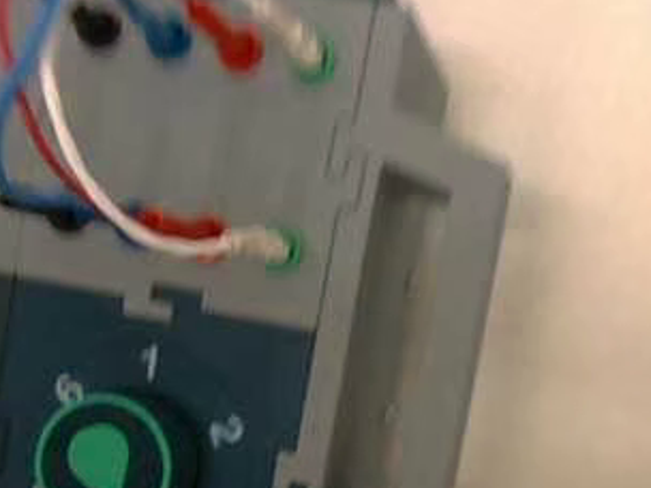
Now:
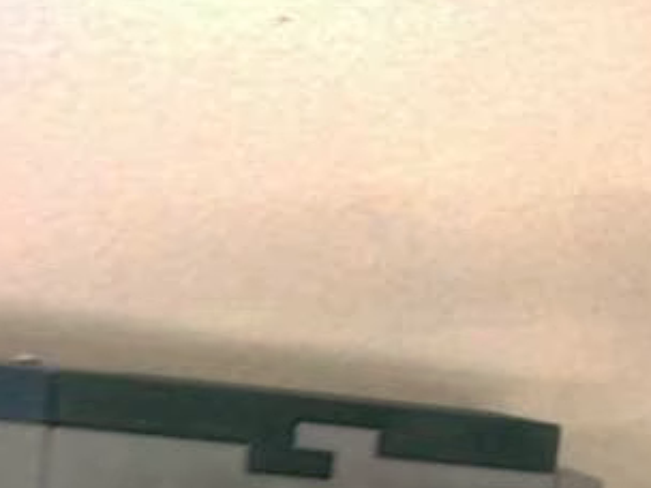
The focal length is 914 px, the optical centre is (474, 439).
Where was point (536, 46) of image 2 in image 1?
out of view
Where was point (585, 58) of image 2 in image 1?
out of view
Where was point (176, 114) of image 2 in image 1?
out of view
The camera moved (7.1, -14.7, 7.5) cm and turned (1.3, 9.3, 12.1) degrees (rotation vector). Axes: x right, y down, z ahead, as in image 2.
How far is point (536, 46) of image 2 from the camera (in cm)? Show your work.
Match in image 1: out of view, so can't triangulate
Depth ≈ 27.2 cm
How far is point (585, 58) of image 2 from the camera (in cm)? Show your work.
Match in image 1: out of view, so can't triangulate
Depth ≈ 27.3 cm
